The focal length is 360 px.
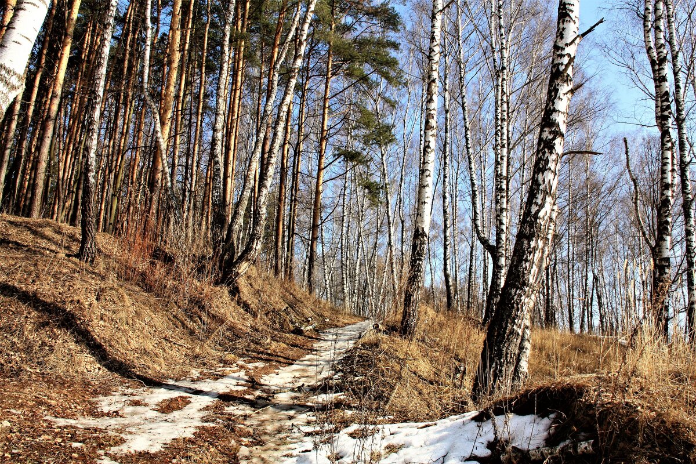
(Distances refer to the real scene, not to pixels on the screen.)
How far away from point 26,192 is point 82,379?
386 inches

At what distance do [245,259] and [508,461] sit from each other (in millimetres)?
5737

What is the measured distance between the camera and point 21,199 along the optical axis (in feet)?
33.1

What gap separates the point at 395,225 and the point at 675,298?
69.8 ft

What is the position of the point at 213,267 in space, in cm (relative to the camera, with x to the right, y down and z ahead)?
(-259, 67, 700)

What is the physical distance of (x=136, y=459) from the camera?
2.24 meters

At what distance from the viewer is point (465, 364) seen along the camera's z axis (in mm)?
4785

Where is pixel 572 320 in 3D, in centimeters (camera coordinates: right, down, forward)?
(1025, 404, 1669)

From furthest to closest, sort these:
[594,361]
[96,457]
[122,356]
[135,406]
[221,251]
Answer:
[221,251] > [594,361] > [122,356] > [135,406] > [96,457]

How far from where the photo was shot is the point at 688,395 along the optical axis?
1.95 m

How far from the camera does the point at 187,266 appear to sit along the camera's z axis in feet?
20.2

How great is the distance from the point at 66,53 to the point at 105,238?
494 cm

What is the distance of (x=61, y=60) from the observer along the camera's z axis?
27.5ft

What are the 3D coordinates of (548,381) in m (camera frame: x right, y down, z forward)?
(1.40, 1.05, 2.54)

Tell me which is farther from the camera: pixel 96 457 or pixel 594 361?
pixel 594 361

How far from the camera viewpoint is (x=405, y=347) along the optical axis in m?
5.15

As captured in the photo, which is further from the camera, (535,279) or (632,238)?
(632,238)

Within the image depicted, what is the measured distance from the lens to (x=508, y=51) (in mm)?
10398

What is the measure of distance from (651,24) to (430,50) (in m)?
4.95

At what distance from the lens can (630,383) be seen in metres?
2.12

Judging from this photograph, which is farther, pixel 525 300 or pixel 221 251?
pixel 221 251

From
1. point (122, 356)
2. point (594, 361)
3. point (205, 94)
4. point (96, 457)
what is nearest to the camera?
point (96, 457)

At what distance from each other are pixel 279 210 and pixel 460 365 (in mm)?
8095
